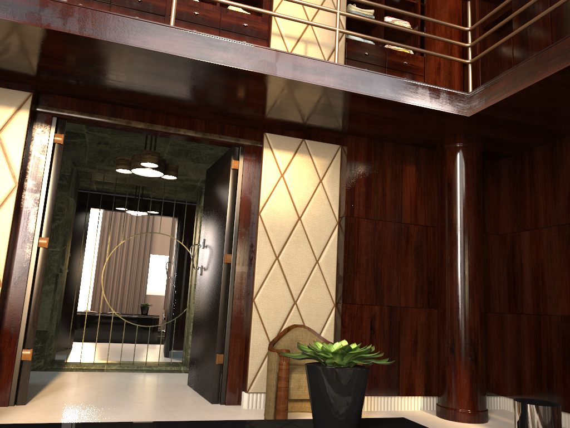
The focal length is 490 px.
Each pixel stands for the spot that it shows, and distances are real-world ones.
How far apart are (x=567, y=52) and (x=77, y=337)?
447 centimetres

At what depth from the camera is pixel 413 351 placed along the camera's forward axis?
3.50 meters

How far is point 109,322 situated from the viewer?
4.75 metres

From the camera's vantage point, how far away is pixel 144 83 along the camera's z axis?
9.74 ft

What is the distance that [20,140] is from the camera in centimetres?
298

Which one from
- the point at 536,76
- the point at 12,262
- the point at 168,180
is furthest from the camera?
the point at 168,180

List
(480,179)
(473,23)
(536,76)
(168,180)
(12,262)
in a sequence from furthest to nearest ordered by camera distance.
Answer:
(168,180)
(473,23)
(480,179)
(12,262)
(536,76)

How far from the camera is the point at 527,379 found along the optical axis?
3.49m

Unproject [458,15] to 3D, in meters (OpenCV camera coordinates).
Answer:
(1.53, -1.74, 4.33)

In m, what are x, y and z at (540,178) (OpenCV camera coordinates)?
(1.85, -0.26, 3.58)

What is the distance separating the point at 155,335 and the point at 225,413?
2073mm

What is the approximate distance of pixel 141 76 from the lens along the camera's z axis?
2.87 metres

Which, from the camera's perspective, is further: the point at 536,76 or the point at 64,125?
the point at 64,125

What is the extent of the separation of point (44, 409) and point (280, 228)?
5.90 ft

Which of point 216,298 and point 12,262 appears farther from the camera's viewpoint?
point 216,298

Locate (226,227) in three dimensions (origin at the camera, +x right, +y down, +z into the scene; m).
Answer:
(-0.41, 0.10, 3.49)

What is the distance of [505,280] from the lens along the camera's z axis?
12.5 ft

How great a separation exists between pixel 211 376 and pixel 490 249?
232 centimetres

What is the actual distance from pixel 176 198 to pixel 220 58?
8.78ft

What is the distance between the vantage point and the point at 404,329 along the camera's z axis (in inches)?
138

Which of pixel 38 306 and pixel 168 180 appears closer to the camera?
pixel 38 306

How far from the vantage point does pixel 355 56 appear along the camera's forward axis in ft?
12.9

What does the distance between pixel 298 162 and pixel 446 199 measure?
1.08 m
